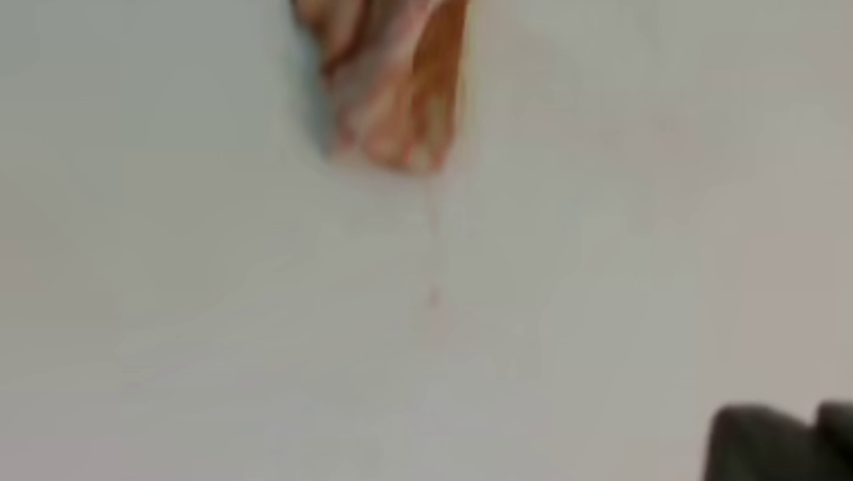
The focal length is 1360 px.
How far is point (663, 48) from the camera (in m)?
0.501
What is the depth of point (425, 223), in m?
0.484
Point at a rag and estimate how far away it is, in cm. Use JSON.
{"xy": [387, 57], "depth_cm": 47.5}
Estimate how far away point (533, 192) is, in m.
0.488
